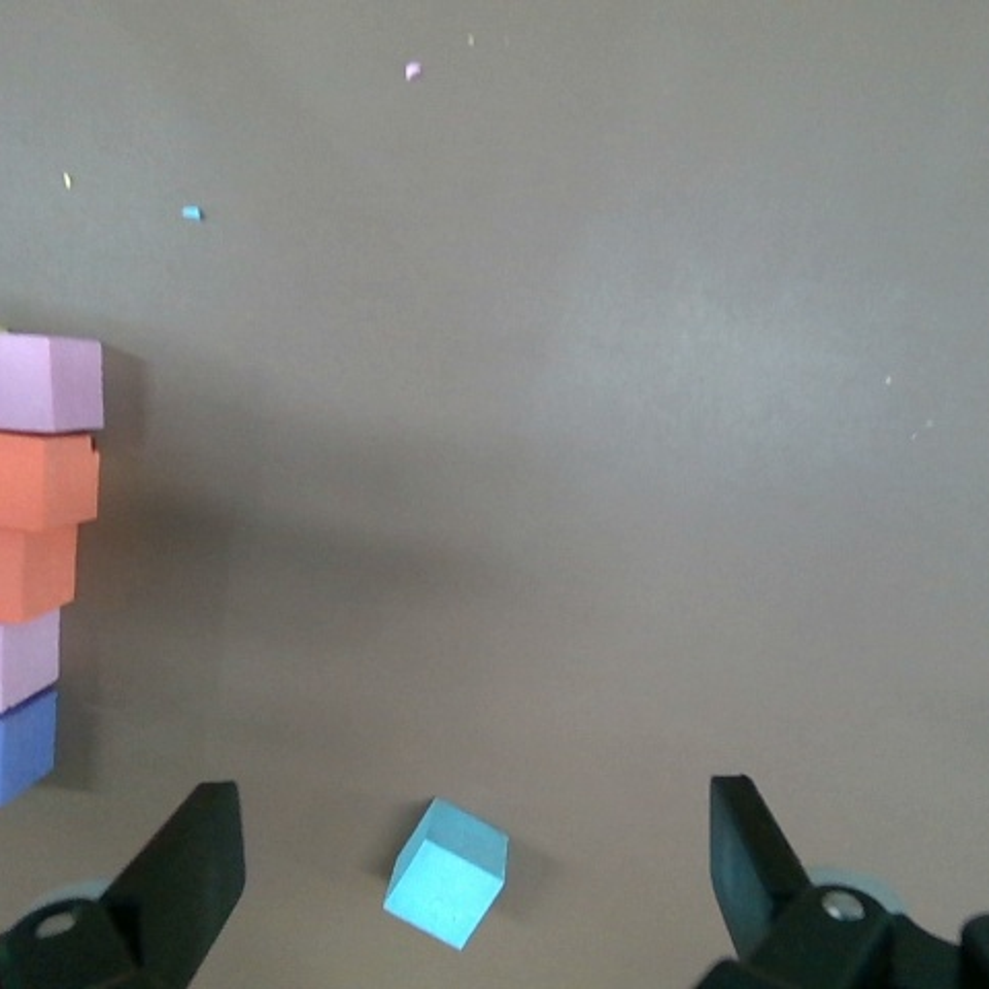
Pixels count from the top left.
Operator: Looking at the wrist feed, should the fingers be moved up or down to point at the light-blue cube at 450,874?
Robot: down
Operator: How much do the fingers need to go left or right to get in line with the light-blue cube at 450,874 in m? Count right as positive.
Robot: -0.039
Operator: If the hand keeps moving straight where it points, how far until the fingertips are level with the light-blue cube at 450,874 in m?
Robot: 0.340
